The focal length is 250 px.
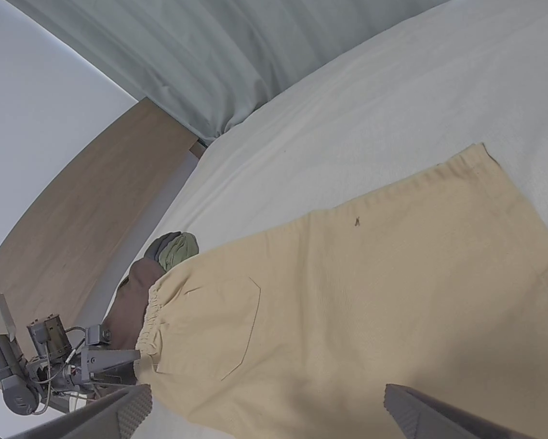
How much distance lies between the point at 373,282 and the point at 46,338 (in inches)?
17.33

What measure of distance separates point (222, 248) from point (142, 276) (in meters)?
0.321

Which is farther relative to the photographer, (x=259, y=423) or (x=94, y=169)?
(x=94, y=169)

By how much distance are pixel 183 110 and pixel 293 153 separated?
1.087 metres

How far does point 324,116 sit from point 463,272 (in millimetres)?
464

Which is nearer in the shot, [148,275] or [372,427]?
[372,427]

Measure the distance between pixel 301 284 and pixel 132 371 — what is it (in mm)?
285

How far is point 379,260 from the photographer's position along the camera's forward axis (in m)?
0.205

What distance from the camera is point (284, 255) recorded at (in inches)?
10.68

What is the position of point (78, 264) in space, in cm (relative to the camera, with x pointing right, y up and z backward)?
(-74.9, -14.6, -79.0)

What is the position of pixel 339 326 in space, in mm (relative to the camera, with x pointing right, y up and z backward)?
(53, -84, -185)

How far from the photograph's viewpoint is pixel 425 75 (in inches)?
14.70

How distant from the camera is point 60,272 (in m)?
0.734

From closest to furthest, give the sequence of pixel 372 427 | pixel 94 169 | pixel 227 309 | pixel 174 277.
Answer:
pixel 372 427
pixel 227 309
pixel 174 277
pixel 94 169

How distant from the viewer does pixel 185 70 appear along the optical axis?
1163 millimetres

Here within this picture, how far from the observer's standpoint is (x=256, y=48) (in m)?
1.045

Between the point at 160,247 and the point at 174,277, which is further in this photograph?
the point at 160,247

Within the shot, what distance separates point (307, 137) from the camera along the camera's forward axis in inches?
20.35

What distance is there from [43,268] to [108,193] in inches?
16.34

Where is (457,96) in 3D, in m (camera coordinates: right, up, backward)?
(0.243, 0.174, -0.281)

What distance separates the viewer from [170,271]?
1.167ft

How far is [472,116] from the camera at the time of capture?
24.0 cm

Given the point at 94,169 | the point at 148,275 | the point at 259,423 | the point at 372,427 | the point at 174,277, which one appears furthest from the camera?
the point at 94,169
